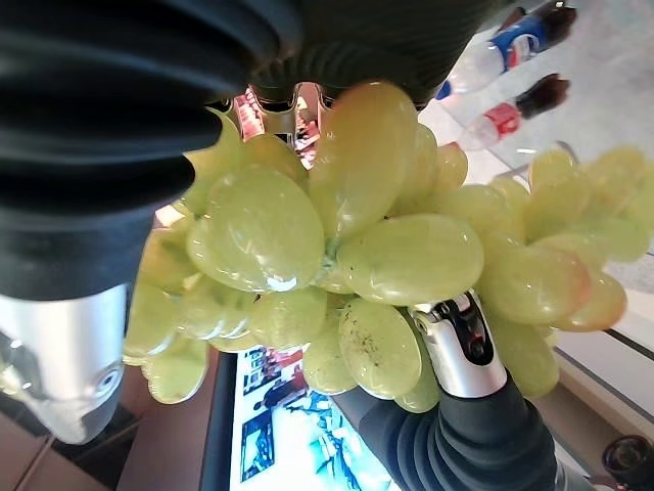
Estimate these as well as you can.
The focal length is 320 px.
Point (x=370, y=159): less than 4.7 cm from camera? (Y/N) N
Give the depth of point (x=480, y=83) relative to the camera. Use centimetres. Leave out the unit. 50.7
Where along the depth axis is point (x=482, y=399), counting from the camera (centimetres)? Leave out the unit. 10.1
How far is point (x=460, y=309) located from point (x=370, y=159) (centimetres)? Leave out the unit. 5.2
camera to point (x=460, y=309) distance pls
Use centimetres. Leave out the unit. 9.6
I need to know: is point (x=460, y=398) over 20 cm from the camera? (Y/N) N
